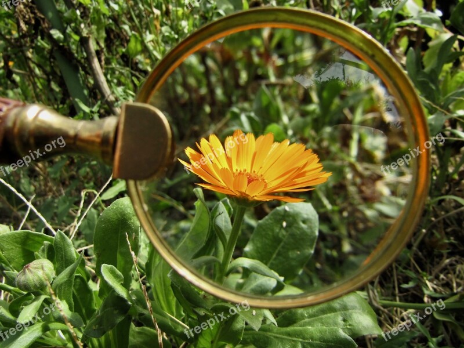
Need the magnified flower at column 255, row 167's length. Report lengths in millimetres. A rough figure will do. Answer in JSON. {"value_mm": 52}
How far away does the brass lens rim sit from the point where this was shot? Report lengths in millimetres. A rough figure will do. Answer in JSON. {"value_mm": 210}
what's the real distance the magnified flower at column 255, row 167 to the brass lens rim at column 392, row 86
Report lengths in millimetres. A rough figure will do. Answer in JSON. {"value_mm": 58}
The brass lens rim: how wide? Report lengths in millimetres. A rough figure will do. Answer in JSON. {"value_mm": 89}
